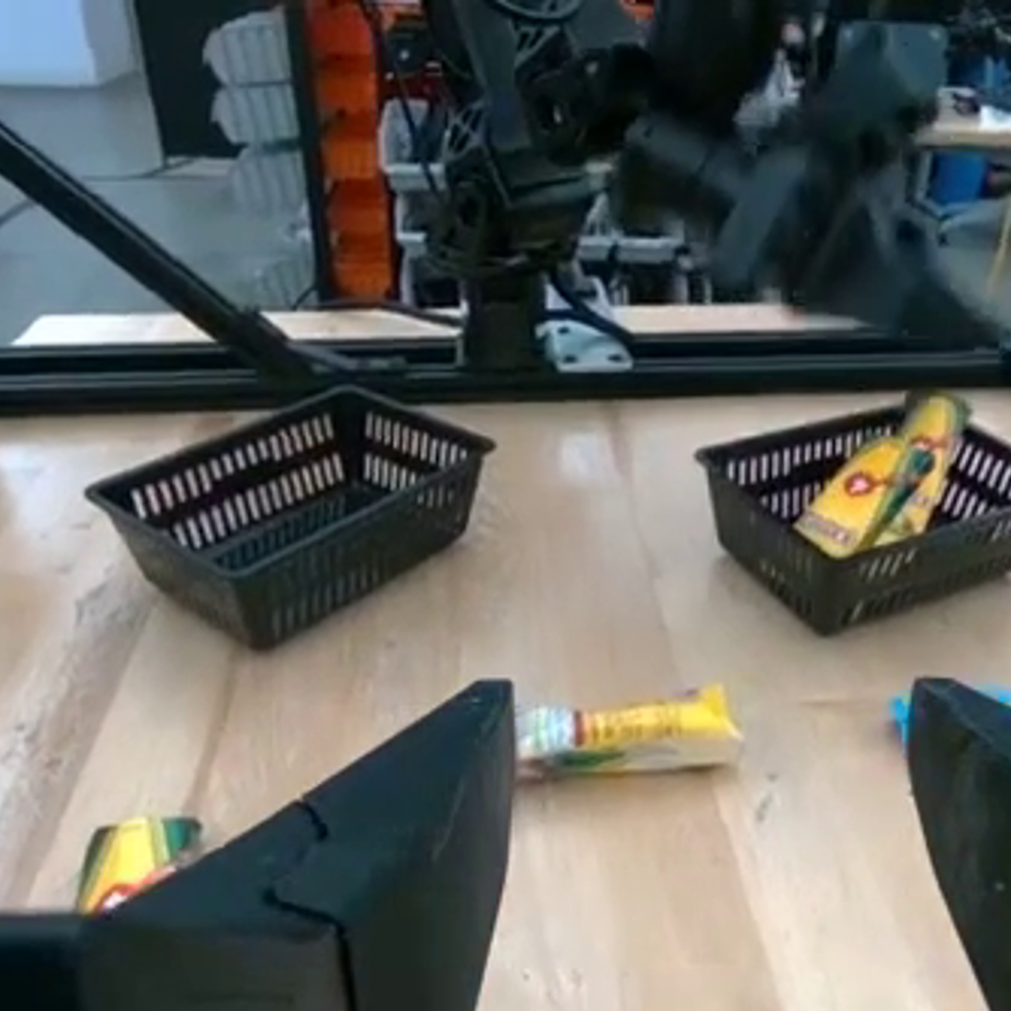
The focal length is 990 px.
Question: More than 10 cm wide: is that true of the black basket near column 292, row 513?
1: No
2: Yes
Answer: 2

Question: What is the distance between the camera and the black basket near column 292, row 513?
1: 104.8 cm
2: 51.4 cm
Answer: 2

